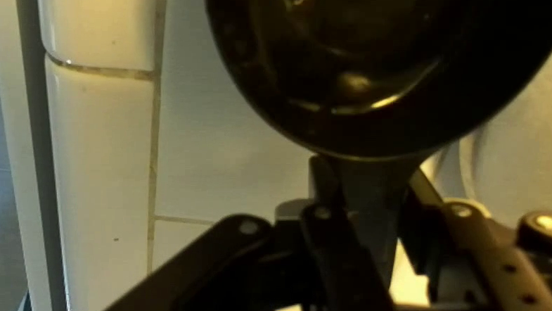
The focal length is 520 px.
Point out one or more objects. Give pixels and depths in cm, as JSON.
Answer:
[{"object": "tiled counter", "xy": [220, 153], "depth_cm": 19.7}, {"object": "dark ladle", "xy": [382, 47], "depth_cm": 15.9}]

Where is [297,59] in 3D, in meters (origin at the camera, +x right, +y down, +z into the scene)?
(0.007, -0.029, 0.156)

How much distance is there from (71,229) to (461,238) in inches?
6.56

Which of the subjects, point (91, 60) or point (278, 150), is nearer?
point (91, 60)

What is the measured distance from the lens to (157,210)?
21.4 centimetres

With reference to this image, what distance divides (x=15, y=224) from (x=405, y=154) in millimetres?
1572

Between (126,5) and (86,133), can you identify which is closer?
(126,5)

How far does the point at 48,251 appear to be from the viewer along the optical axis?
0.304 meters

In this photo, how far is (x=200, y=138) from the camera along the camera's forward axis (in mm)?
193

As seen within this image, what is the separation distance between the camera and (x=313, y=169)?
6.16 inches

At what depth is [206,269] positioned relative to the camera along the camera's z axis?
10.5cm

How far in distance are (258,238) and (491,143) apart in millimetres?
99

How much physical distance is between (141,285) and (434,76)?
0.341ft

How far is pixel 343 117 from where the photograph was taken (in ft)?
0.505

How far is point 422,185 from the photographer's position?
5.71 inches

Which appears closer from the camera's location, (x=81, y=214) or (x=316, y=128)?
(x=316, y=128)

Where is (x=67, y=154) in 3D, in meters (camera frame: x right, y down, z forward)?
(-0.079, -0.001, 0.196)

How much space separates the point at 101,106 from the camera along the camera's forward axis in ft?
0.598
